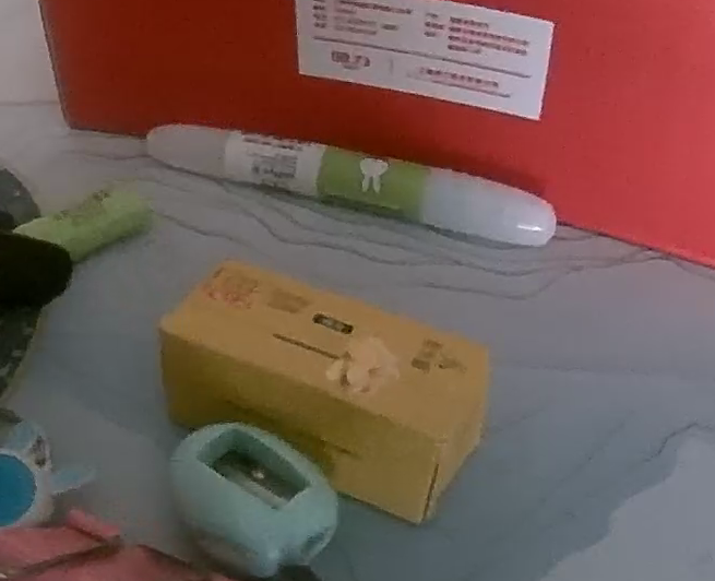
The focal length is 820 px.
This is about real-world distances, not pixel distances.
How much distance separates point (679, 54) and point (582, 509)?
126 mm

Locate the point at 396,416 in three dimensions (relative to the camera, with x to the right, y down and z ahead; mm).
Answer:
(8, 24, 159)

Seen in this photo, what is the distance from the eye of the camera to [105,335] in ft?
0.699

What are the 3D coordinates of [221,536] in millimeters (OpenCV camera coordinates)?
(-26, 49, 155)

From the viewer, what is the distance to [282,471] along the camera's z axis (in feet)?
0.532

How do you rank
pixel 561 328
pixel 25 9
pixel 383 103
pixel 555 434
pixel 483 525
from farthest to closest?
pixel 25 9 → pixel 383 103 → pixel 561 328 → pixel 555 434 → pixel 483 525

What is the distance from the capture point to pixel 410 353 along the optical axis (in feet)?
0.567

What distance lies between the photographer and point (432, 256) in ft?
0.813

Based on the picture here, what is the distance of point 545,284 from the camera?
24.2 cm

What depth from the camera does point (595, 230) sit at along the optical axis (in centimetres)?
26.1

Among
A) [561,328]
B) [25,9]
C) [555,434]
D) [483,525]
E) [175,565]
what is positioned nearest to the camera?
[175,565]

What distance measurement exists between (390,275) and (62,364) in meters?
0.097

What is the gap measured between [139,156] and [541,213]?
0.142m

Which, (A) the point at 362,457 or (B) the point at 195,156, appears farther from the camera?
(B) the point at 195,156

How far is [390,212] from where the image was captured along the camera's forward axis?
0.835ft

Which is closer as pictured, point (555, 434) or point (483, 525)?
point (483, 525)

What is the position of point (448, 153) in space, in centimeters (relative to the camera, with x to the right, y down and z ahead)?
(3.0, -4.4, 25.9)

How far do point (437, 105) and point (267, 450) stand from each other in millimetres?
131

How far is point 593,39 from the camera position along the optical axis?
8.58 inches

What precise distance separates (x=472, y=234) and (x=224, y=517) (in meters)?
0.136

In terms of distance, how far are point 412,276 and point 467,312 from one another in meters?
0.021

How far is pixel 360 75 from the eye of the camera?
0.815 feet

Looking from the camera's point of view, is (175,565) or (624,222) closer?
(175,565)
